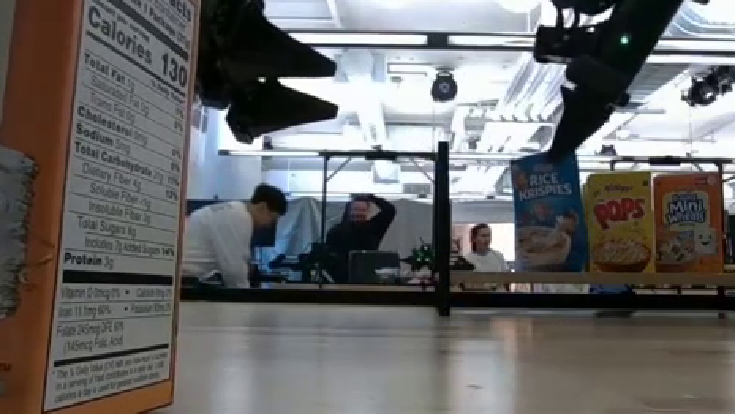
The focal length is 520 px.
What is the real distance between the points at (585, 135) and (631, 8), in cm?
12.8
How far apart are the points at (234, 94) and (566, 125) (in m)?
0.326
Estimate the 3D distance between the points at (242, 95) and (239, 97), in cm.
0.4
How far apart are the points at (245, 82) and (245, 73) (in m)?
0.076
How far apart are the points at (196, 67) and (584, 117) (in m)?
0.368
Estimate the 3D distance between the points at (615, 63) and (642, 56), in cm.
2.9
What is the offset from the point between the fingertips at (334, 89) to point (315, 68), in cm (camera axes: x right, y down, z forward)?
-0.8, -0.5, -3.7
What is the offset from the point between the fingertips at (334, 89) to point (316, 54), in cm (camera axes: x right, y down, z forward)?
-0.7, -1.6, -3.5
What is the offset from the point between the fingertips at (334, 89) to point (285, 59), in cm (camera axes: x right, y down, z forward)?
-2.8, -0.9, -4.5
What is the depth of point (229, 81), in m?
0.416
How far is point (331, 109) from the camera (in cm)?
44.0
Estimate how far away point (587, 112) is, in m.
0.530
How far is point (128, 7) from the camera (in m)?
0.383
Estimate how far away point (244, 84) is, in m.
0.434
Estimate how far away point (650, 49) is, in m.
0.508
